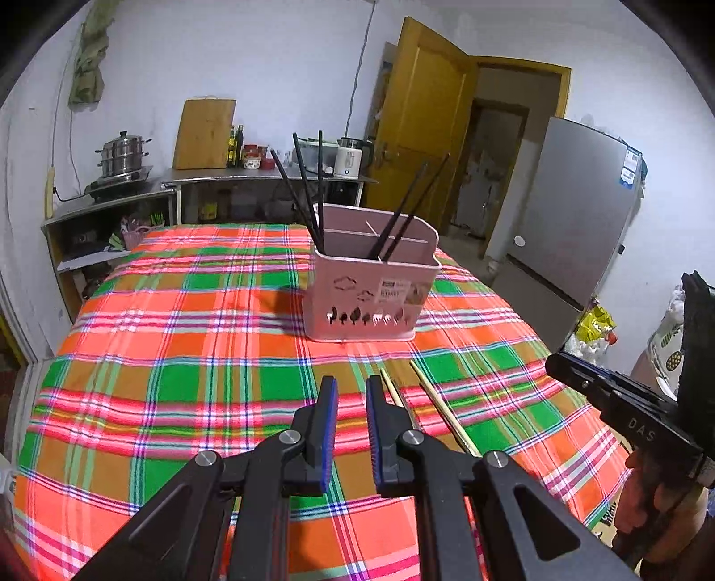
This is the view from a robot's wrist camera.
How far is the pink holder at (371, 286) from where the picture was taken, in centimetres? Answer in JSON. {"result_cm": 30}
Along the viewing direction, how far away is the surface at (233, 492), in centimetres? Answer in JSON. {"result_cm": 6}
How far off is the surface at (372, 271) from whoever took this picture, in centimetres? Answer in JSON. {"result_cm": 29}
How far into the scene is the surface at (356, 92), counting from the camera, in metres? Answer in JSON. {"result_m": 1.48}
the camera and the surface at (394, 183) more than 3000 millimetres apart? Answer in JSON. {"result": false}
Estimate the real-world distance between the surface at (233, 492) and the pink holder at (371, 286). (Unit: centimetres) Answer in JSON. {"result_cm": 26}
